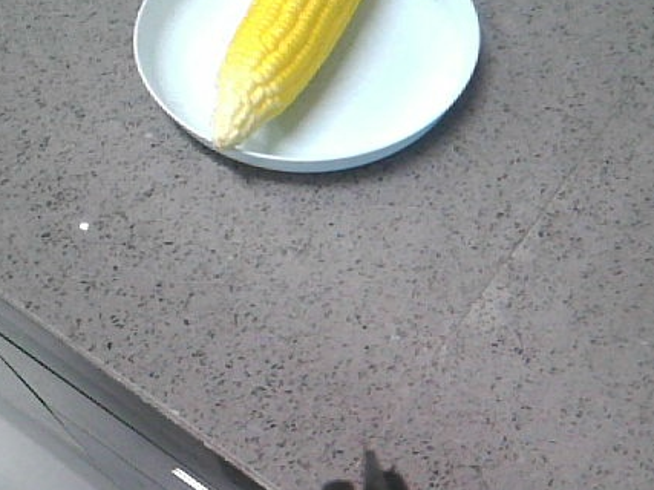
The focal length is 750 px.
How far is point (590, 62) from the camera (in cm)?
42.9
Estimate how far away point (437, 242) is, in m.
0.367
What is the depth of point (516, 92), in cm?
41.6
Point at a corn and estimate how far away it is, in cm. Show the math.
Location: (294, 22)
Opposite edges: (237, 31), (312, 74)
Apparent size = √((312 - 237)² + (74 - 31)²) = 86 px
Real size ≈ 4.2 cm
Distance = focal length × real size / apparent size = 750 × 4.2 / 86 = 36.6 cm
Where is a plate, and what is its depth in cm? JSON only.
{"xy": [400, 65], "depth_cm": 42.1}
